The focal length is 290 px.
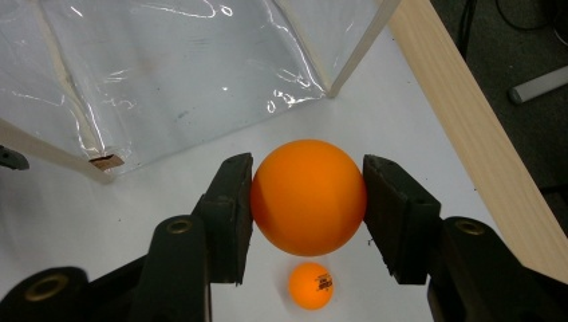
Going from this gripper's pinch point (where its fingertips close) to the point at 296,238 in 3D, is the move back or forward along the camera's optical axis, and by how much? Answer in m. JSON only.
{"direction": "back", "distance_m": 0.029}

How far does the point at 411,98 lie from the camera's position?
33.6cm

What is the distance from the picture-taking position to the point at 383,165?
0.289 ft

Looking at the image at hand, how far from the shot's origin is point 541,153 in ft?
3.630

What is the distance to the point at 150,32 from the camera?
305mm

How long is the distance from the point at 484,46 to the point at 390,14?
50.47 inches

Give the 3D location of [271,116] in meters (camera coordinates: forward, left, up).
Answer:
(0.306, 0.013, 0.047)

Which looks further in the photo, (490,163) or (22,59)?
(490,163)

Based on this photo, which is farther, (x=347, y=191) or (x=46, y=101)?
(x=46, y=101)

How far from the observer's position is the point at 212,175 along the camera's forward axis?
0.285 metres

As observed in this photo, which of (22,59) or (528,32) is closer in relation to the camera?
(22,59)

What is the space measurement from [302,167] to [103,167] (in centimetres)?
21.7

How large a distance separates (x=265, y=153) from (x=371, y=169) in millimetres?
214

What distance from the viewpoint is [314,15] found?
0.312 metres

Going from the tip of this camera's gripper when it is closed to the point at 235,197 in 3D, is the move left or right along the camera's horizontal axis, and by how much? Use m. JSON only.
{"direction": "left", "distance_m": 0.021}

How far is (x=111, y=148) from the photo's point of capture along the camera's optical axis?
0.276 m

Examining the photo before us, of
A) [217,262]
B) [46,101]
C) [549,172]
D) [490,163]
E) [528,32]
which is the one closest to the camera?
[217,262]

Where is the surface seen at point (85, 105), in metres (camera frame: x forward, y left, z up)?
(0.281, 0.193, 0.054)

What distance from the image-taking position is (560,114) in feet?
3.796

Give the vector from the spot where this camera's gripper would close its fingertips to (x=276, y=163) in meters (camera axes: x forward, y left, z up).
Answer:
(-0.025, 0.011, 0.006)

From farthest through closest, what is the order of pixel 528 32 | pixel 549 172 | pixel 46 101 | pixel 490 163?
pixel 528 32
pixel 549 172
pixel 490 163
pixel 46 101

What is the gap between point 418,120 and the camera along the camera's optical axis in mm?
331

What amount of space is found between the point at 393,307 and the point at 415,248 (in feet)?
0.837

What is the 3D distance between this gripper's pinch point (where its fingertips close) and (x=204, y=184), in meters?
0.191

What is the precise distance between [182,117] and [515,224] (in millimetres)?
398

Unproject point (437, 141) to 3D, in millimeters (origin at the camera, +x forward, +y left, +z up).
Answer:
(329, -174, 22)

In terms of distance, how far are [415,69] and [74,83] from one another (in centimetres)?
38.5
